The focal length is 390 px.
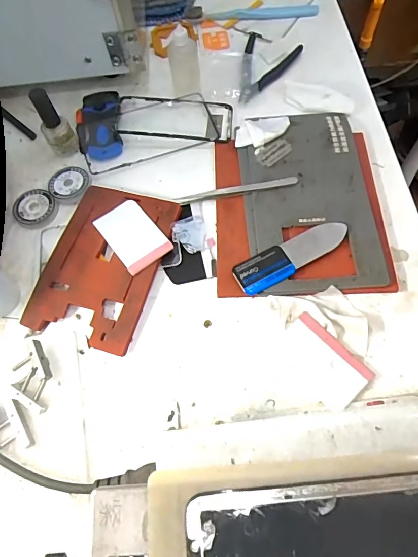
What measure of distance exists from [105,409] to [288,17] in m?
0.550

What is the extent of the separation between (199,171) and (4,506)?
365 millimetres

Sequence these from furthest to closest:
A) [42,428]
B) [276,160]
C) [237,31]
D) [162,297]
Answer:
[237,31] → [276,160] → [162,297] → [42,428]

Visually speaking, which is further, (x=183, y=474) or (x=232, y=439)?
(x=232, y=439)

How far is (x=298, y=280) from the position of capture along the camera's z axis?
0.370 metres

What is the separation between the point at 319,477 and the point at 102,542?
100 mm

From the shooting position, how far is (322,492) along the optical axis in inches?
6.74

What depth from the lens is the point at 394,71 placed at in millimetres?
811

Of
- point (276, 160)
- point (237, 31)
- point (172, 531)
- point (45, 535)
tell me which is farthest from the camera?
point (237, 31)

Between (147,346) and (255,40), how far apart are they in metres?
0.438

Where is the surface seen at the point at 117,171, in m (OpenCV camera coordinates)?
(-0.104, -0.122, 0.442)

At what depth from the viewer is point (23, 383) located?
34.2 cm

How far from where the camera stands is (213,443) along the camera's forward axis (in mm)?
249

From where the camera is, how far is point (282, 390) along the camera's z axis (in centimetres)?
34.0

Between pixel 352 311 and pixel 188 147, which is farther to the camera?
pixel 188 147

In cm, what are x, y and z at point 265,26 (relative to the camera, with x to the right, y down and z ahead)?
(7.7, -34.5, 53.2)

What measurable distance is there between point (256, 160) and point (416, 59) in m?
0.591

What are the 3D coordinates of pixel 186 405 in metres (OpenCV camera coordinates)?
(-0.019, 0.110, 0.338)

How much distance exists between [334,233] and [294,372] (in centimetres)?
14.2

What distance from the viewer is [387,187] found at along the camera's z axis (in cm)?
42.0

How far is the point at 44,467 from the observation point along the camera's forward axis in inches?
12.38

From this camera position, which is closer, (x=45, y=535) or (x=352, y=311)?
(x=45, y=535)

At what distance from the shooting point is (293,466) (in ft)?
0.591
